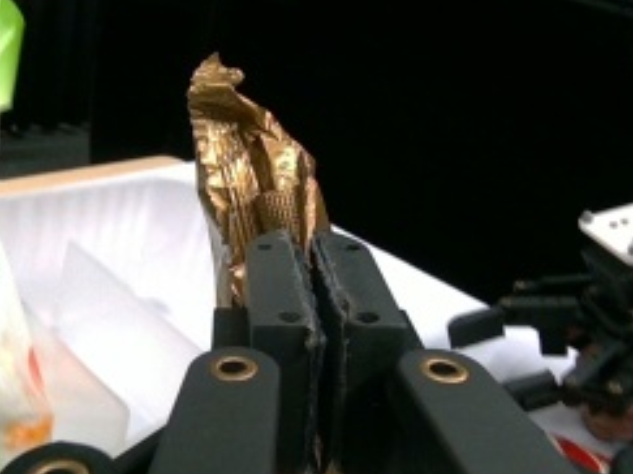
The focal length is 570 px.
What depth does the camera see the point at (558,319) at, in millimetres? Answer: Roughly 402 mm.
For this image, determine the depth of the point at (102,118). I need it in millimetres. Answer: Around 1531 mm.
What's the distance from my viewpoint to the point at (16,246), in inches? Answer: About 11.3 in from the camera.
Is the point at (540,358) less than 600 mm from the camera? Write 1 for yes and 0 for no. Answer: 1
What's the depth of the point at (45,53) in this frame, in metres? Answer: About 2.087 m.
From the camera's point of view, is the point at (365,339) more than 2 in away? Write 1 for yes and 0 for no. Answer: 1
